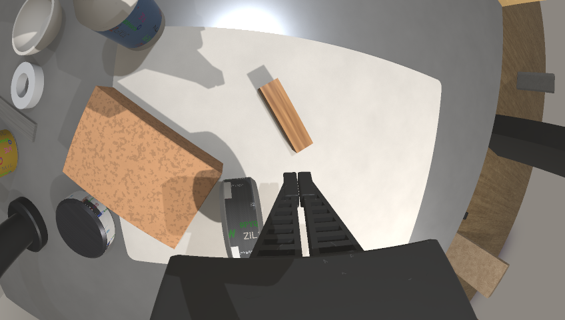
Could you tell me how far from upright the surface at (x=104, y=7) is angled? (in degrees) roughly 29 degrees
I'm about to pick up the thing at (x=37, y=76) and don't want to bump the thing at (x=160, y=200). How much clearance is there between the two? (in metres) roughly 0.109 m
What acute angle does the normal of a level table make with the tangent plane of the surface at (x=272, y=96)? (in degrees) roughly 90 degrees
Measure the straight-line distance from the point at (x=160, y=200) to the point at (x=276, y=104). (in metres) roughly 0.150 m
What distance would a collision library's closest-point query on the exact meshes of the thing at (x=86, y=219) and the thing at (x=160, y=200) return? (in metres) roughly 0.025 m
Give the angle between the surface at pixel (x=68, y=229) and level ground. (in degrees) roughly 0 degrees
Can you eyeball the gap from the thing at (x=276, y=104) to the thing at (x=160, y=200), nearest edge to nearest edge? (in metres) roughly 0.074 m
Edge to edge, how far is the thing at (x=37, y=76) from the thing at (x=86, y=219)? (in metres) roughly 0.133 m
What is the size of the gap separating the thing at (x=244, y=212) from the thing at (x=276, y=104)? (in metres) roughly 0.053 m
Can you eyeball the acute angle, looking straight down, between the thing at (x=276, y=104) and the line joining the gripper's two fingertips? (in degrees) roughly 63 degrees
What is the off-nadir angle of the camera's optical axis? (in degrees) roughly 19 degrees
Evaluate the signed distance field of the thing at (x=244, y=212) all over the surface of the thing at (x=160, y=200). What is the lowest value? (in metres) roughly 0.004 m
